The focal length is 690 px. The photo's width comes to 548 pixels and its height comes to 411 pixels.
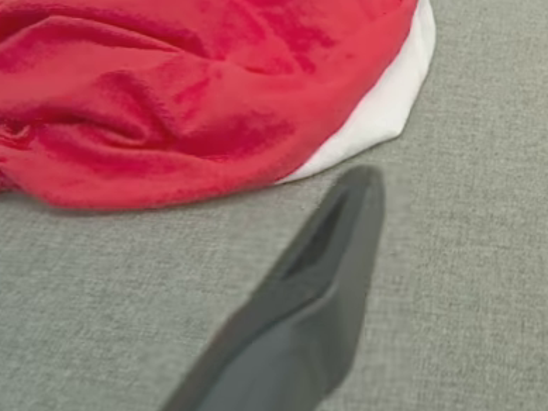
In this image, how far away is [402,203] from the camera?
24.4 cm

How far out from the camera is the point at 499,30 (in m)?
0.32

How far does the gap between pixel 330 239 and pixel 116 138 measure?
190 millimetres

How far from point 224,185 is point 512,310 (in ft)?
0.35

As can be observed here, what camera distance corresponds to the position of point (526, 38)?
1.028 ft

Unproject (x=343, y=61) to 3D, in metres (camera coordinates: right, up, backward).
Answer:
(0.026, 0.056, -0.268)

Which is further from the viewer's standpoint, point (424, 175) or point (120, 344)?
point (424, 175)

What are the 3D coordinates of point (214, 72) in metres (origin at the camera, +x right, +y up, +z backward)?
(-0.021, 0.051, -0.280)

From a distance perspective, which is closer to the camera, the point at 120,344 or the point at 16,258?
the point at 120,344

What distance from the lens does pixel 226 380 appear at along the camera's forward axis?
0.254 ft

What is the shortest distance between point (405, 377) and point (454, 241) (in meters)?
0.05

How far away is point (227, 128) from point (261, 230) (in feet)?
0.13

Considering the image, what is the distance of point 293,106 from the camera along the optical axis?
0.25 meters

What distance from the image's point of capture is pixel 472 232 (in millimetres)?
229

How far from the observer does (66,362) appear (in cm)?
22.4

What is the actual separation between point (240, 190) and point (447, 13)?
6.10 inches

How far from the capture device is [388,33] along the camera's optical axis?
0.28m

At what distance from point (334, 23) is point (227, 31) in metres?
0.05

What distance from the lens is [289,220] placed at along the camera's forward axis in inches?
9.69

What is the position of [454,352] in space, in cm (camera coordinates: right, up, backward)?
(5.2, -4.4, -20.1)
